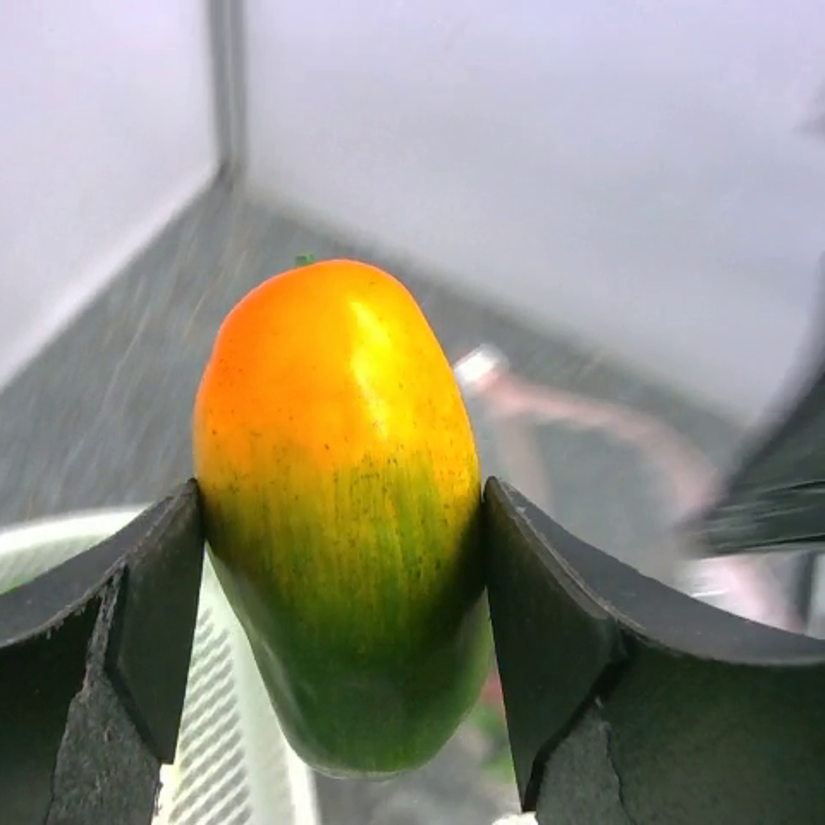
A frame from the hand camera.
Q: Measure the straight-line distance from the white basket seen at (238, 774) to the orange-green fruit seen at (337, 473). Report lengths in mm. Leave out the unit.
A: 421
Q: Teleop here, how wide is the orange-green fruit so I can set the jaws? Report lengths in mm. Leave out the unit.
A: 57
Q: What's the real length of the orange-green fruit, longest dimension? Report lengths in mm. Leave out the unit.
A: 111
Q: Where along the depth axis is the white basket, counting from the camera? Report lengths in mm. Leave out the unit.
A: 462
